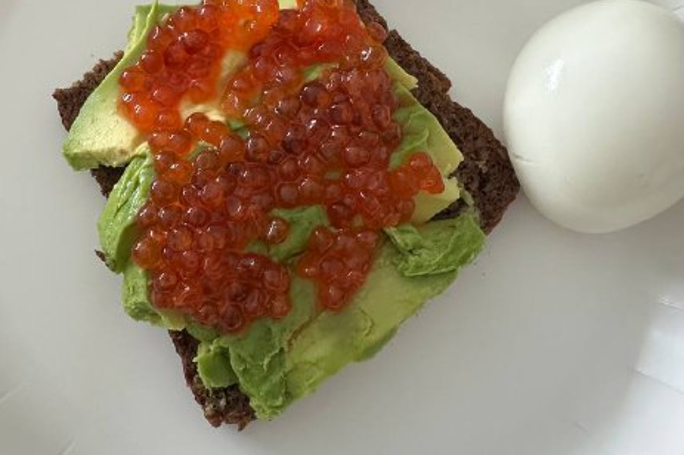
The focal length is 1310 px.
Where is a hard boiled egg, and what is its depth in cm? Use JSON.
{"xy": [613, 114], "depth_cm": 29.5}
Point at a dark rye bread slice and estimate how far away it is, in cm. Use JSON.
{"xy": [430, 92], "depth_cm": 32.3}
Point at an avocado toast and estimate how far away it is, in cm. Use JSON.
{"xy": [279, 182], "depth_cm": 28.8}
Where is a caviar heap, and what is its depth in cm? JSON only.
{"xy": [268, 154], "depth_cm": 28.9}
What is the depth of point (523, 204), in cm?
32.2
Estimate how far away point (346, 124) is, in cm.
29.0
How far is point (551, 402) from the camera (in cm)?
30.9
